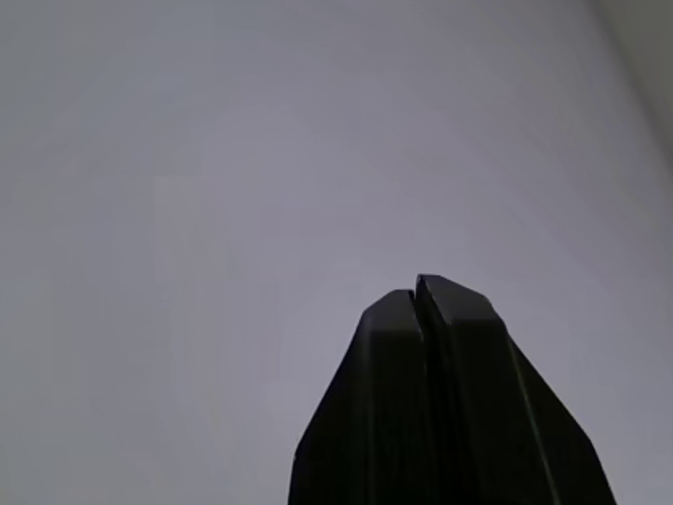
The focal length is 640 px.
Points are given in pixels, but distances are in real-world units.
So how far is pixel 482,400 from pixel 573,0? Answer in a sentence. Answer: I get 92.5cm.
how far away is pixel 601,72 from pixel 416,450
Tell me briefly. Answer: Around 89.9cm.
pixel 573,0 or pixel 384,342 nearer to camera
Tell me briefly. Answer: Pixel 384,342, by the look of it.
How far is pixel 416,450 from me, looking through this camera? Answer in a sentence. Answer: Its depth is about 6.4cm.
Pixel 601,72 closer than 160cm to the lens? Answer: yes
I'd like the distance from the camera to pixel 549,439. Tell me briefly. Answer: 6.5cm.
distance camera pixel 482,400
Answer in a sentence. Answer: Pixel 482,400 sits about 6.6cm away.
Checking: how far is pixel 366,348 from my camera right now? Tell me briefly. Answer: Depth: 7.5cm.
